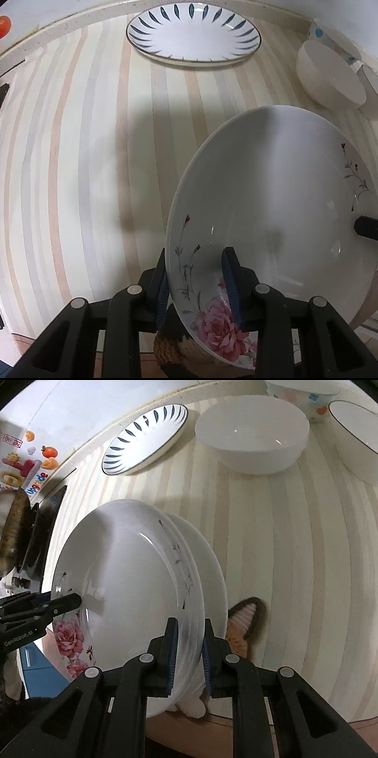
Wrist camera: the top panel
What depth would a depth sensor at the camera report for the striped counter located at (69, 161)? 193 millimeters
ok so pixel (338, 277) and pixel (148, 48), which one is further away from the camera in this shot pixel (148, 48)
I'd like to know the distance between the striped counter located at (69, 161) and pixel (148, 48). 198 millimeters
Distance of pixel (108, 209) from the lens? 187 millimeters
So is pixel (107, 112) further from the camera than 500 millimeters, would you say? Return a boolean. false
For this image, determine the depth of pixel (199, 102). 221 millimeters
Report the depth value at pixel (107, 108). 210 millimeters
